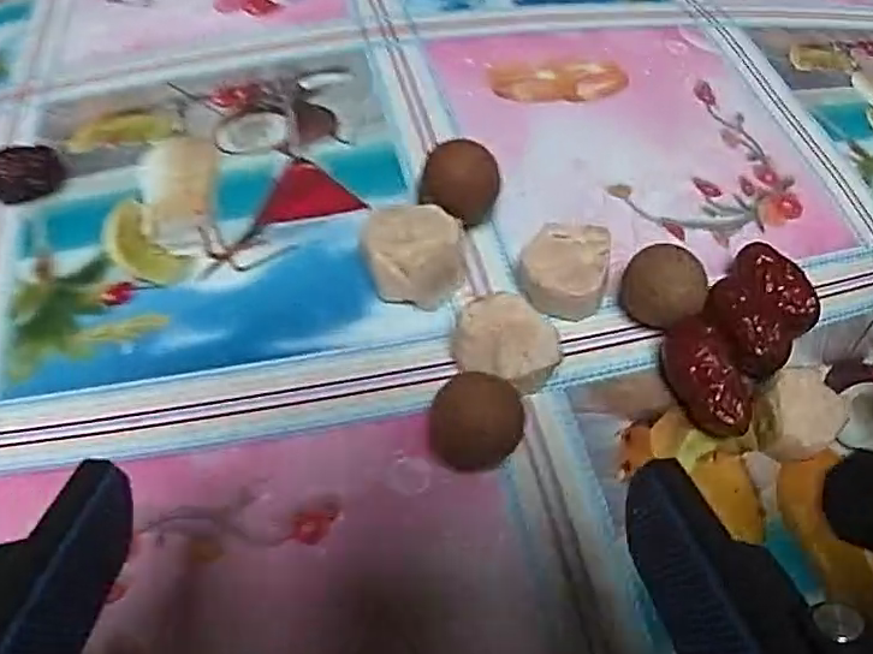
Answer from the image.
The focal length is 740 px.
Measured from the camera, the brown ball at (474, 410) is 15.3 cm away.
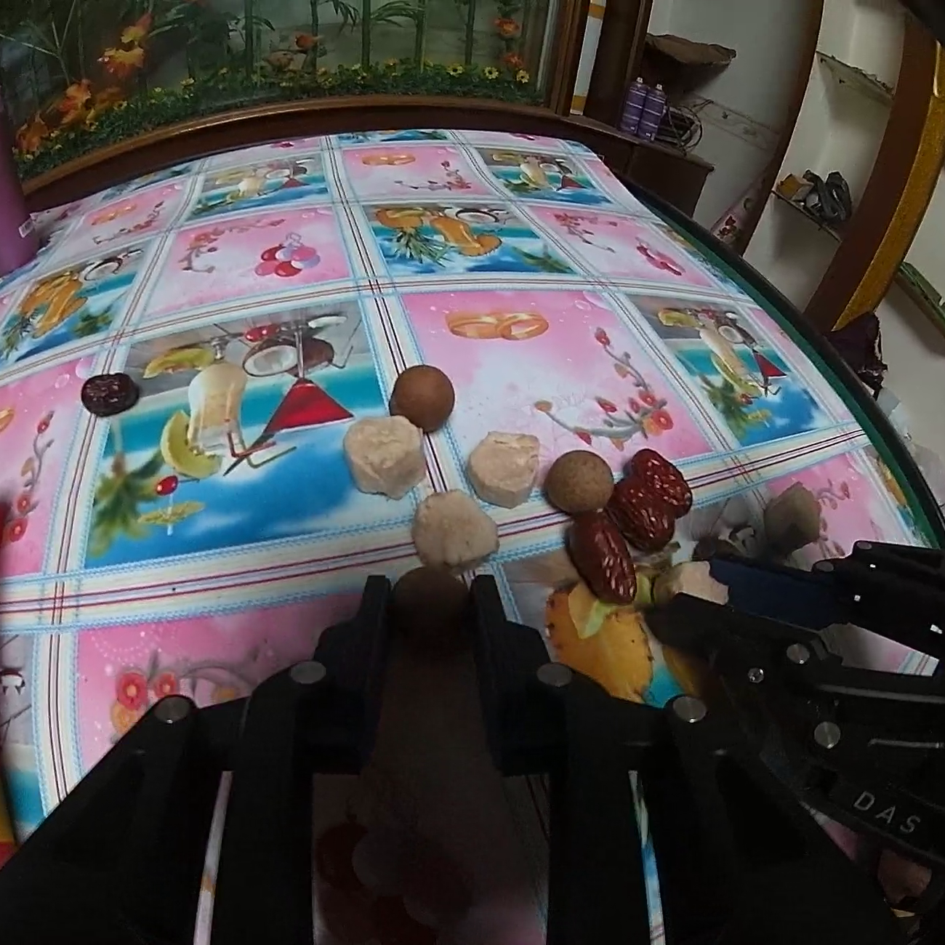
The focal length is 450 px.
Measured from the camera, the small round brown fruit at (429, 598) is 11.1 cm away.
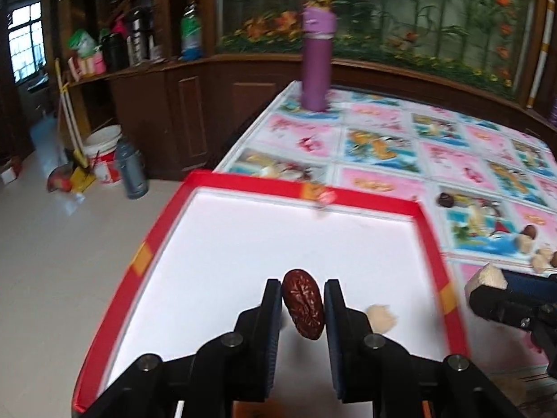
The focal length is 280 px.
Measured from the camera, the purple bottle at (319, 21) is 41.9 cm away.
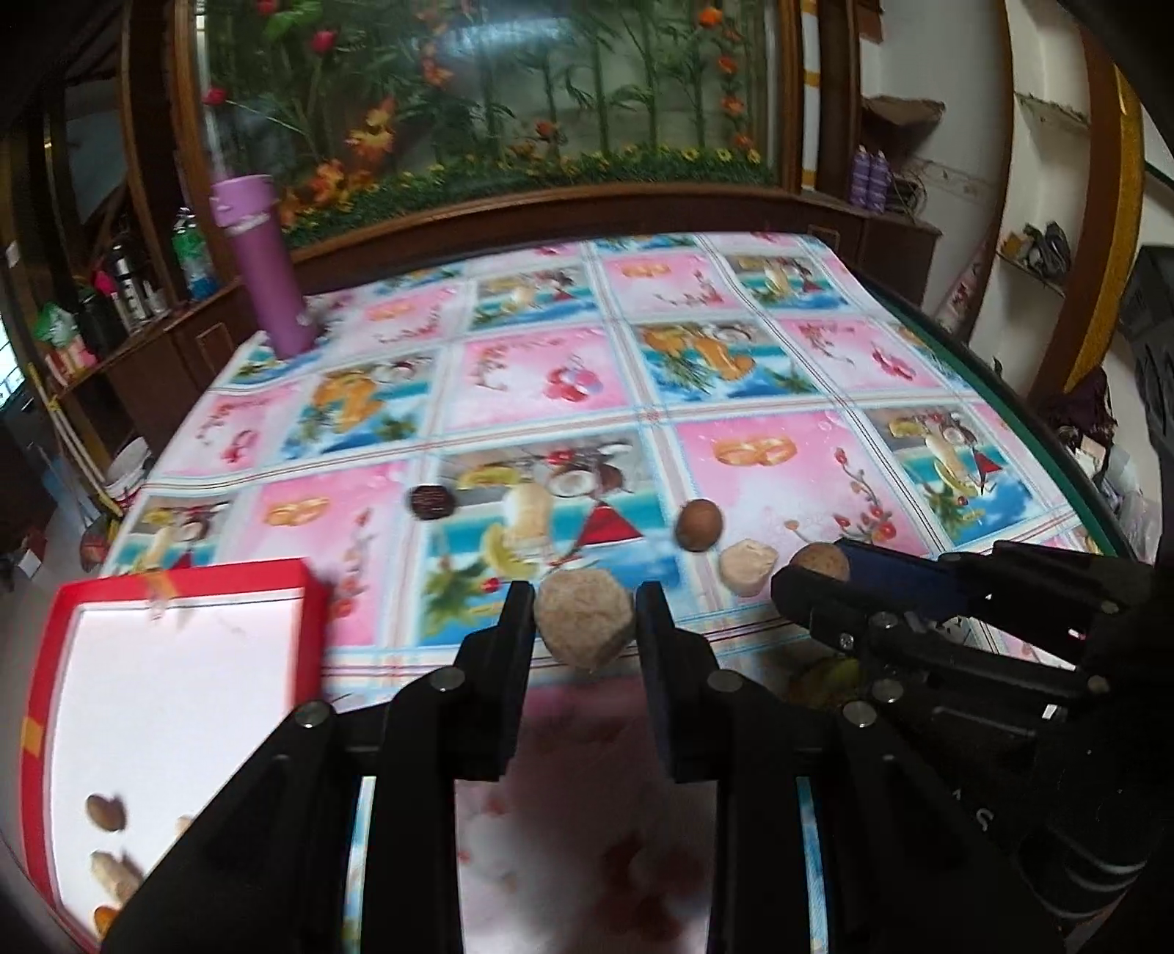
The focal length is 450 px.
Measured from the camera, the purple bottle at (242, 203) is 28.3 cm away.
